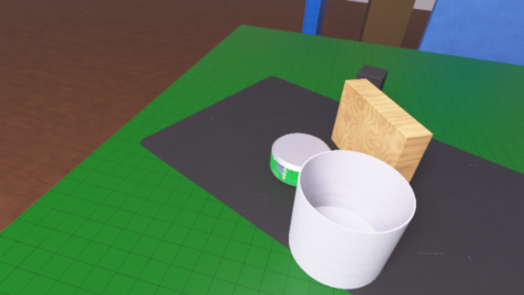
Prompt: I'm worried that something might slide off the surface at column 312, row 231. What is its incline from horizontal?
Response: 89°

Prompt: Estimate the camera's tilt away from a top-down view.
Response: 52°

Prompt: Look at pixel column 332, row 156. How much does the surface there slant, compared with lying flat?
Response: 90°

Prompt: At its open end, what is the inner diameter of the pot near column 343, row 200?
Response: 11cm

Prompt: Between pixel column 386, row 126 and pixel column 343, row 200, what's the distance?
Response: 10cm

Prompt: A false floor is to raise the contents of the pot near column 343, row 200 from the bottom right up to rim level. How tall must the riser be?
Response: 9cm

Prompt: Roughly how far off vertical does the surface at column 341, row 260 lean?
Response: 1°

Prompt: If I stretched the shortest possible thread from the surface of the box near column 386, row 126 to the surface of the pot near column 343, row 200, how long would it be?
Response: 4cm

